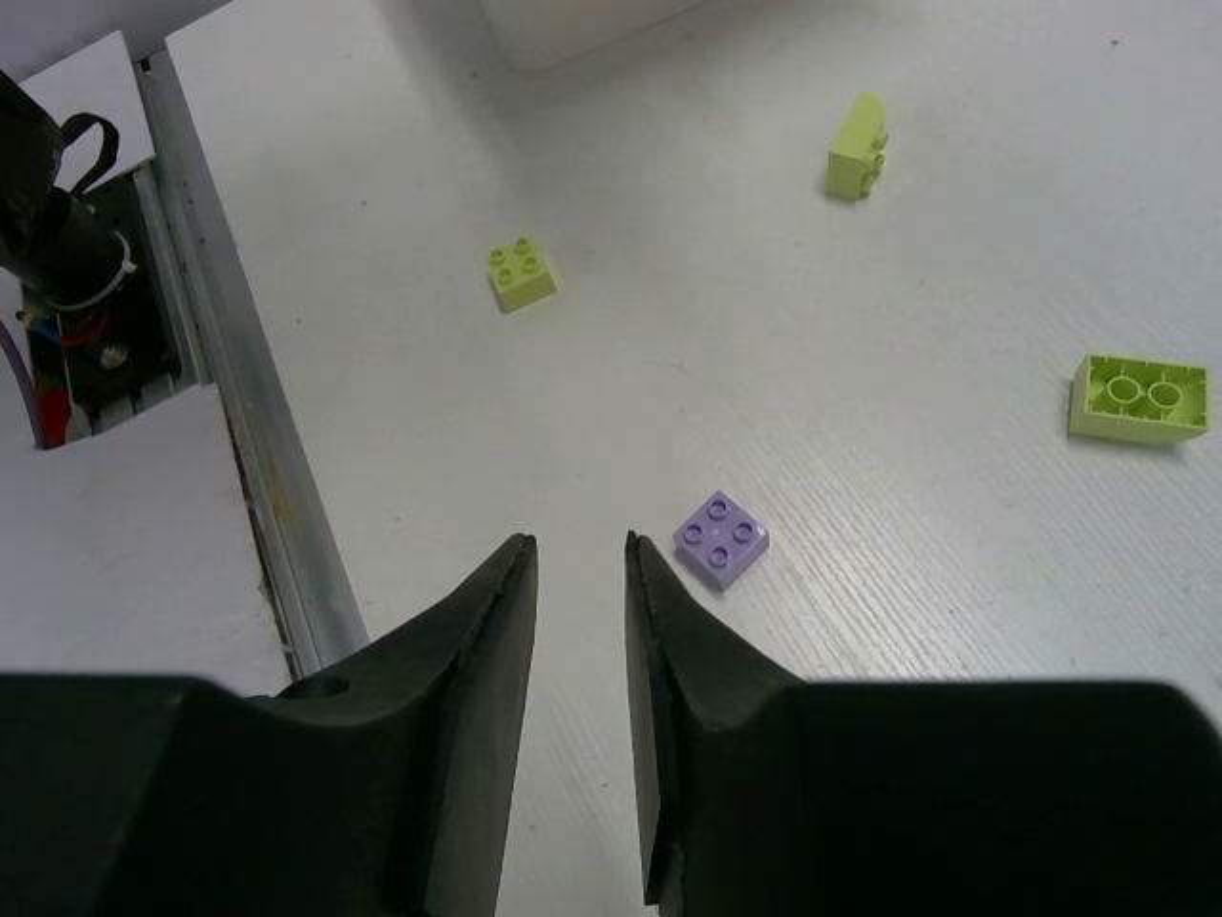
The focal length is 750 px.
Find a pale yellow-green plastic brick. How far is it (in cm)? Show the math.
Location: (854, 161)
Edges: (836, 137), (882, 160)
Size in pixels = sqrt((882 - 836)^2 + (160 - 137)^2) = 51 px
Real size ≈ 2.8 cm
Distance from the camera = focal length * real size / size in pixels = 750 * 2.8 / 51 = 41.2 cm
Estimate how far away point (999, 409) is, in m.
0.358
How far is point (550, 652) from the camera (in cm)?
35.5
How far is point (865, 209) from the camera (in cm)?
42.2
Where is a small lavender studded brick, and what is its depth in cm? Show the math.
Location: (718, 543)
Edges: (693, 569), (748, 513)
Size in pixels = sqrt((748 - 693)^2 + (569 - 513)^2) = 78 px
Real size ≈ 3.6 cm
Distance from the camera = focal length * real size / size in pixels = 750 * 3.6 / 78 = 34.6 cm
